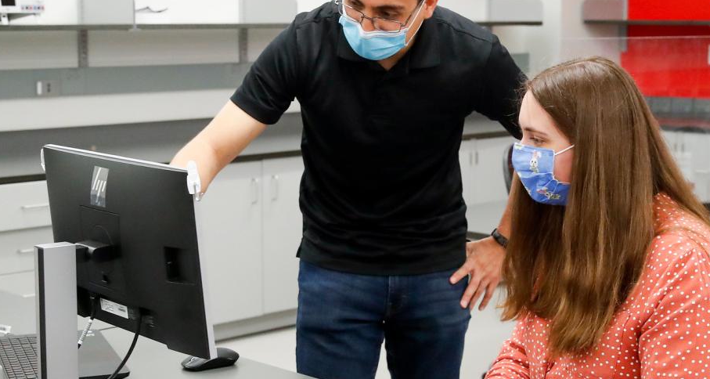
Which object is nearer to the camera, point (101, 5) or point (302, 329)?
point (302, 329)

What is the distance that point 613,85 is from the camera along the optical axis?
1487mm

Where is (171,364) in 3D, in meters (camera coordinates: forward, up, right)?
(1.95, -0.32, -0.34)

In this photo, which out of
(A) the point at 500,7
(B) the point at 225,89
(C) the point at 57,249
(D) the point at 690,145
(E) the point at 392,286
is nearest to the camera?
(C) the point at 57,249

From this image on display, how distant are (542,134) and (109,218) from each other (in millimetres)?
660

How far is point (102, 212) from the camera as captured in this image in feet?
5.27

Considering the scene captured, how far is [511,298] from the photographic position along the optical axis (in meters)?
1.66

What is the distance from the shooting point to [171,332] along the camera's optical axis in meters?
1.56

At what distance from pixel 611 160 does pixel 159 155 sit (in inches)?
131

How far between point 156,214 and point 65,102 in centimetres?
312

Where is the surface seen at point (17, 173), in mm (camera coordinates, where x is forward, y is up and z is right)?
(3986, 60, -1270)

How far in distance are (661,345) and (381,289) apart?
74 centimetres

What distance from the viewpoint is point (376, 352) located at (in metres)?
2.11

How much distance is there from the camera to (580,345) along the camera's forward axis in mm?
1473

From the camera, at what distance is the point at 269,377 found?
6.15 ft

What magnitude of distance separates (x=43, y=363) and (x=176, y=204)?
310 mm

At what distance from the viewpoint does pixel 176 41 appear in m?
4.87

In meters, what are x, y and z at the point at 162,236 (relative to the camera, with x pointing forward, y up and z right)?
(1.52, -0.07, -0.28)

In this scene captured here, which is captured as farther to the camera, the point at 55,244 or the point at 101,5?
the point at 101,5

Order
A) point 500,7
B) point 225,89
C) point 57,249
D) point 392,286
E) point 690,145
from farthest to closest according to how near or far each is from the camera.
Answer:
1. point 500,7
2. point 225,89
3. point 690,145
4. point 392,286
5. point 57,249

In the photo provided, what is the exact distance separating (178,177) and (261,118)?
2.01 feet

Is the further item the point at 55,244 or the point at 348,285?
the point at 348,285

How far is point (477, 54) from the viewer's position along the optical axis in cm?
207
